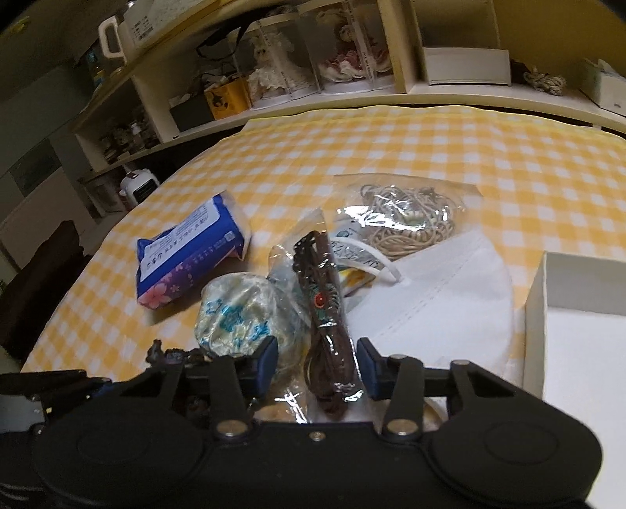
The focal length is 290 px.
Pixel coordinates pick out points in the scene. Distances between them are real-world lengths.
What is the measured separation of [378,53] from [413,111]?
0.547ft

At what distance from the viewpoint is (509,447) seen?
4.2 cm

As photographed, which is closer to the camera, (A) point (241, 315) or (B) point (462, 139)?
(A) point (241, 315)

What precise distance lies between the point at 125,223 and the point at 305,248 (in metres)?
0.379

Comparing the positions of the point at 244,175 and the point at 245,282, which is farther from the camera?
the point at 244,175

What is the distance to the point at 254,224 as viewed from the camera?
11.79 inches

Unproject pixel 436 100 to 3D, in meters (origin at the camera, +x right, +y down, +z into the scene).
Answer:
(0.192, -0.283, 0.394)

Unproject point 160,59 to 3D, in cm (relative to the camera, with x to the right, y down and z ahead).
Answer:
(-44.1, -58.9, 55.5)

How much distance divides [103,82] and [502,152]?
3.692ft

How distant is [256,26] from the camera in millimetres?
440

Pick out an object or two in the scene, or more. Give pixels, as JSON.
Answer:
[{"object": "bagged brown cord", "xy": [327, 313]}]

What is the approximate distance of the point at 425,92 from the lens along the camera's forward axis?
402 mm

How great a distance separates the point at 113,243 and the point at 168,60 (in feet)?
2.204

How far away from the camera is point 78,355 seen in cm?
23.9

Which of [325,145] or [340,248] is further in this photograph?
[325,145]

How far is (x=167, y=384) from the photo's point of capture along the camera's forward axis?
0.069 m

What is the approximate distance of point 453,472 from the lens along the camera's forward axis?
0.039 meters

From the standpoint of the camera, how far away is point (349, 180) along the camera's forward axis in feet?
0.997
